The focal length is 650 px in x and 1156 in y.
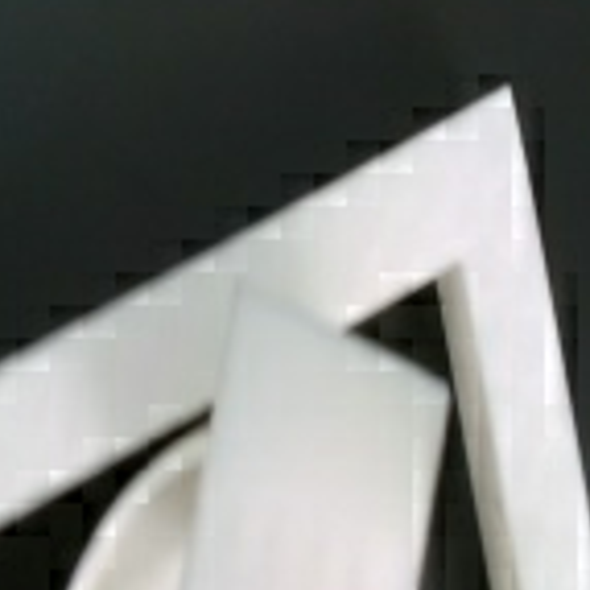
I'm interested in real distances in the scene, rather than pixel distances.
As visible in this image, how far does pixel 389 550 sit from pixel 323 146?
102 mm

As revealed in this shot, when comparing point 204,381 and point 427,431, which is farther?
point 204,381

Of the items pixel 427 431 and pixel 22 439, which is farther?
pixel 22 439

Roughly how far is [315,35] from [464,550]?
97mm

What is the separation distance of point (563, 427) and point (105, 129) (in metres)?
0.134

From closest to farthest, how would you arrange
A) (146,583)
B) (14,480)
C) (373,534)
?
(373,534)
(14,480)
(146,583)

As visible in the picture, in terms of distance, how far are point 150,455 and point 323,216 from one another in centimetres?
6.6

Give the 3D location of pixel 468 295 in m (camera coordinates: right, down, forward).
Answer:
(0.044, 0.000, 0.165)

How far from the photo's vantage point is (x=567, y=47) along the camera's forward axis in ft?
0.642

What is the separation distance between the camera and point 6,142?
189mm

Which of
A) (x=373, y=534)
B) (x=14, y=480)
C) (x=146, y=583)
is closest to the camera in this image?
(x=373, y=534)

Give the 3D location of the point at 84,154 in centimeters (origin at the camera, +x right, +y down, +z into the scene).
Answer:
(-6.0, -2.2, 19.0)

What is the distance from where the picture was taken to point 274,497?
0.339 ft

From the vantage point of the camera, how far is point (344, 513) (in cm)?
10.3

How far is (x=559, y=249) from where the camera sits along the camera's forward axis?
0.195 m

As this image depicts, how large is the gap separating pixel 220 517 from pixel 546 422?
0.320ft

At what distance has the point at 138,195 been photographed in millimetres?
190

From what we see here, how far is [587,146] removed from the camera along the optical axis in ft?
0.641

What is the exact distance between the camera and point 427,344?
0.628 ft

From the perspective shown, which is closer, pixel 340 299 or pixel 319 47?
pixel 340 299

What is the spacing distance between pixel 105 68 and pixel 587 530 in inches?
5.90

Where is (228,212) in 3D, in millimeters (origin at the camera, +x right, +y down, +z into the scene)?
(-19, -14, 191)

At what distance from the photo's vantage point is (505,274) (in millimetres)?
165
